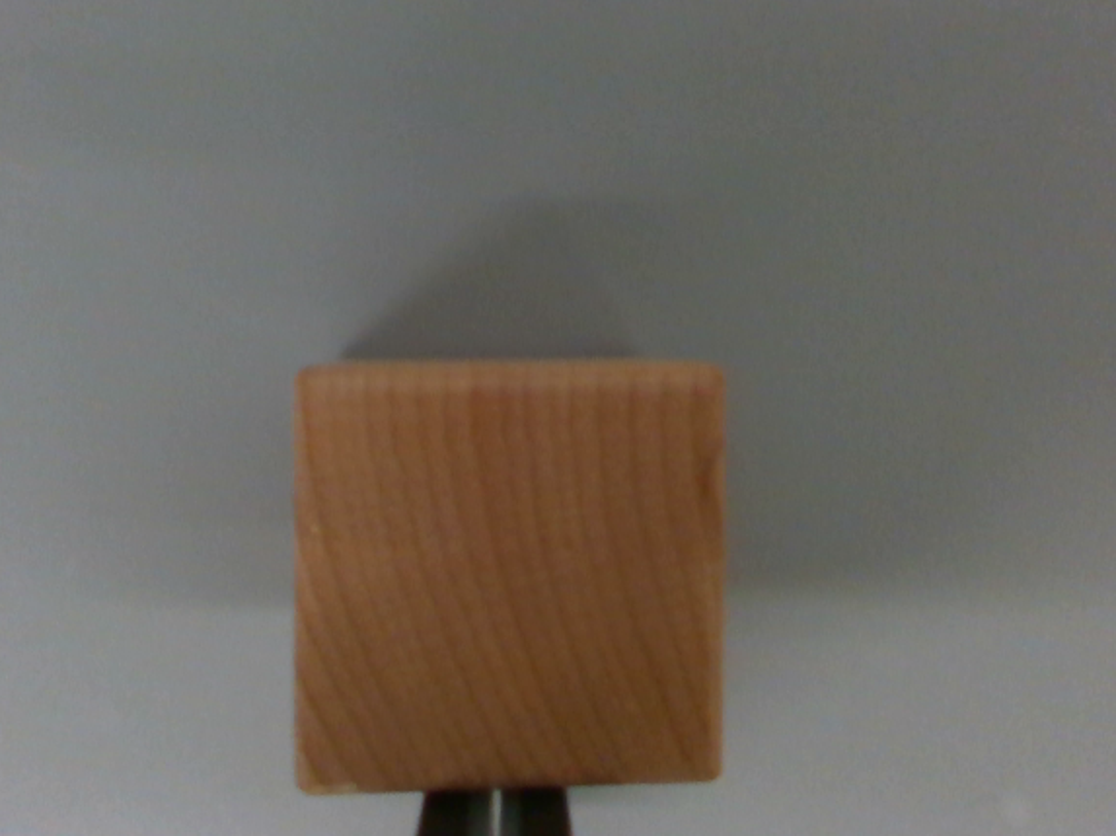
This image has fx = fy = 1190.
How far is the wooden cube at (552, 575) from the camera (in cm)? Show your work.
True size ≈ 4.3 cm
Edges: (297, 577), (722, 574)
Size in pixels = √((722 - 297)² + (577 - 574)²) = 425 px
Depth = focal length × true size / size in pixels = 1190 × 4.3 / 425 = 12.0 cm
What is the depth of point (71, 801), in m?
0.161
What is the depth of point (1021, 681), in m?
0.168
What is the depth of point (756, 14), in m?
0.162
